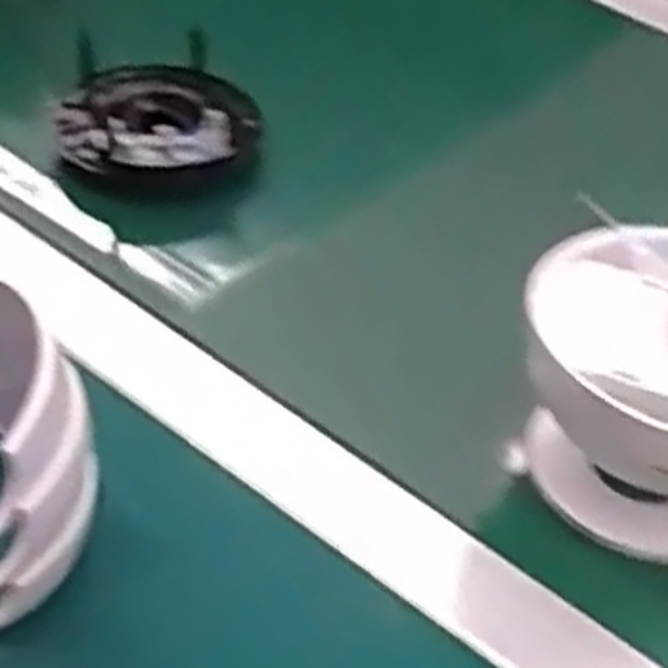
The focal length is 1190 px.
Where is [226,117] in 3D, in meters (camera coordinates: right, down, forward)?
(-0.051, -0.101, 0.588)

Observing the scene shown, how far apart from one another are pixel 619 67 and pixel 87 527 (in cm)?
40.7

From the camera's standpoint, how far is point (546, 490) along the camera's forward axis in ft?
1.519

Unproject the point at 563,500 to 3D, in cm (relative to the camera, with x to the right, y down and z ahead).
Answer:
(9.1, 6.6, 46.4)

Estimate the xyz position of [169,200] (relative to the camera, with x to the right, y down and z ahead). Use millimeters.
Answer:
(-78, -62, 585)

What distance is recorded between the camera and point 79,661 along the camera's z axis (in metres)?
0.402

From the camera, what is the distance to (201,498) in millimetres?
427

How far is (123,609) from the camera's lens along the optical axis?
1.333 feet

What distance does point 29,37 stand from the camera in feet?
2.587

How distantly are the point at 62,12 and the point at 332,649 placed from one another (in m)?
0.508

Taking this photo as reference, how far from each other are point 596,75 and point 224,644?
15.71 inches

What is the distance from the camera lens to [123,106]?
2.050ft

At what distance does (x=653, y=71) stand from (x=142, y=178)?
0.292 m

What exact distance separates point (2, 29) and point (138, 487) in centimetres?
43.4

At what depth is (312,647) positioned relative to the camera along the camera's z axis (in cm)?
41.0

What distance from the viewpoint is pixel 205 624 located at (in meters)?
0.406

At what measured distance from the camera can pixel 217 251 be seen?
0.603m

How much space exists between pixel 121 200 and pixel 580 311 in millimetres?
248
